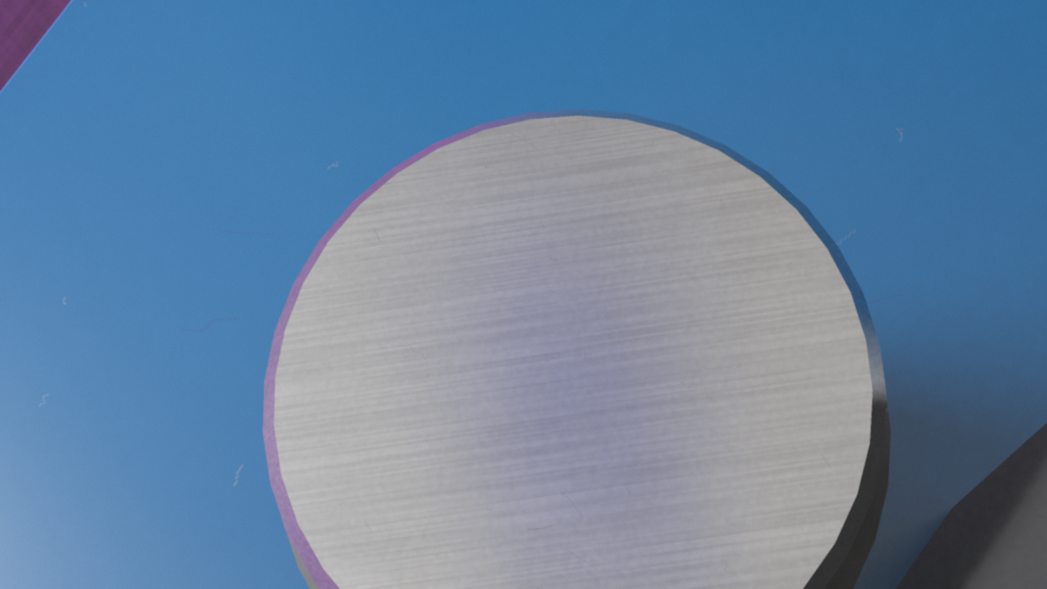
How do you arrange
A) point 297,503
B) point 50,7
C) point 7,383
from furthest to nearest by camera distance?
1. point 50,7
2. point 7,383
3. point 297,503

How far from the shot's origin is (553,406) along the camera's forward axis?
0.168 metres

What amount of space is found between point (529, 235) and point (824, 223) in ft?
0.477

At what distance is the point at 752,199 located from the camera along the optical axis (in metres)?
0.175

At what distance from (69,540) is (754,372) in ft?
0.615

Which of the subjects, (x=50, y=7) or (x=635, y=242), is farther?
(x=50, y=7)

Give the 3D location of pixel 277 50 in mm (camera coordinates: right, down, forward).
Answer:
(-61, -61, 333)

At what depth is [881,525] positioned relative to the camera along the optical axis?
0.281m

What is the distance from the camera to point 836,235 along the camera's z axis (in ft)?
0.994

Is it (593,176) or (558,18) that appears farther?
(558,18)

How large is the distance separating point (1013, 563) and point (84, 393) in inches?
8.82

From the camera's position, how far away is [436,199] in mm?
179

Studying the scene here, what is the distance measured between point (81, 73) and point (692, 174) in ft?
0.693

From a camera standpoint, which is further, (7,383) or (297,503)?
(7,383)

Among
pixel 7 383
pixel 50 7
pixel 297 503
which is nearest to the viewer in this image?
pixel 297 503

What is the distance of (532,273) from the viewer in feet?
0.571

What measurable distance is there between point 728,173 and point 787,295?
1.9cm

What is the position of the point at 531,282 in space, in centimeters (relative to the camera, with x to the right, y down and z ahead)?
(0.1, -0.2, 17.3)

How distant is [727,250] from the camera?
0.566 feet

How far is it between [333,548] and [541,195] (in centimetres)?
5.3

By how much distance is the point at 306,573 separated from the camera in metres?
0.183

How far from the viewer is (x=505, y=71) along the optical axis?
0.325 meters

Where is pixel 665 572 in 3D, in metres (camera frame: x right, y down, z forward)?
(0.017, 0.033, 0.160)
